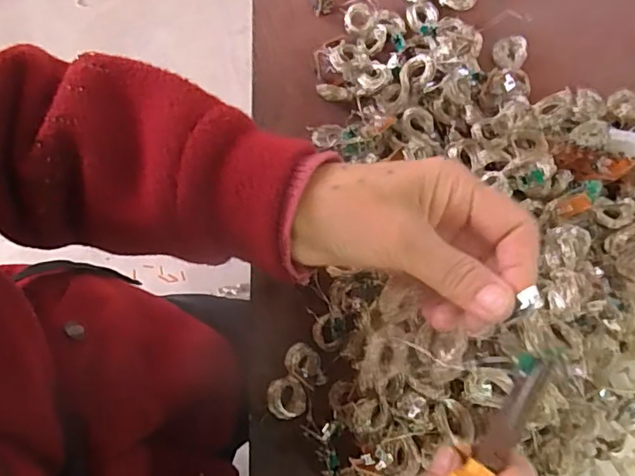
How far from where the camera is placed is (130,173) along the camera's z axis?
0.274 meters

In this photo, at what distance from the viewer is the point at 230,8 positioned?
1.403 meters

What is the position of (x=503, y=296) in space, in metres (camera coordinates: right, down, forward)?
(0.079, 0.025, 0.238)

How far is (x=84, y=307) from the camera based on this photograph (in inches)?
18.93

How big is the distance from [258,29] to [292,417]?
0.324m

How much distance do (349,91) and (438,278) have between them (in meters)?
0.241

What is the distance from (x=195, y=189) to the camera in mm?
268

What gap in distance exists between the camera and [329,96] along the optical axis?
0.447 m

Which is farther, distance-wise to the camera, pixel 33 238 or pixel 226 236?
pixel 33 238

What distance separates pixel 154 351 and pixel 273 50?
29.3cm

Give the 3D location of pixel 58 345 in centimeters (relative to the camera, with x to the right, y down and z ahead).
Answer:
(-21.8, 9.0, 44.2)

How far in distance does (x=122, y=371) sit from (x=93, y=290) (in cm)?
8.9

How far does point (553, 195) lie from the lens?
407 millimetres

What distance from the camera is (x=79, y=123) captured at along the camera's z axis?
10.76 inches

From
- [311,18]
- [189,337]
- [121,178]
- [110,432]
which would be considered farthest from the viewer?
[189,337]

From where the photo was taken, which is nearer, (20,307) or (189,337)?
(20,307)

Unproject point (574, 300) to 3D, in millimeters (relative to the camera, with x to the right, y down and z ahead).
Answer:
(156, 38, 342)

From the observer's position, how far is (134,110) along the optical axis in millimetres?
276

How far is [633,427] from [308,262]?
253mm

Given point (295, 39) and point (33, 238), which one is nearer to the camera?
point (33, 238)

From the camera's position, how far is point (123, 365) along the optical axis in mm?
470

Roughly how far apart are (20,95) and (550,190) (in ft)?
1.163

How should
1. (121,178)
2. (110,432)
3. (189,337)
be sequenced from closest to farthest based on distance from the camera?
(121,178), (110,432), (189,337)
